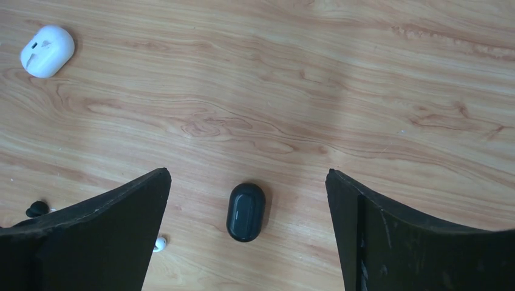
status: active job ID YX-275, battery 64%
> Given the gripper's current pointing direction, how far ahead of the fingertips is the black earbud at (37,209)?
6.6 cm
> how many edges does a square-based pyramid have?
8 edges
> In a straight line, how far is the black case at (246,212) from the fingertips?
14.1 cm
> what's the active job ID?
The active job ID is YX-275.
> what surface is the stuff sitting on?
The items are on a light brown surface with a wood-grain pattern.
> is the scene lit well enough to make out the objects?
Yes, well lit
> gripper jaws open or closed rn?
Open
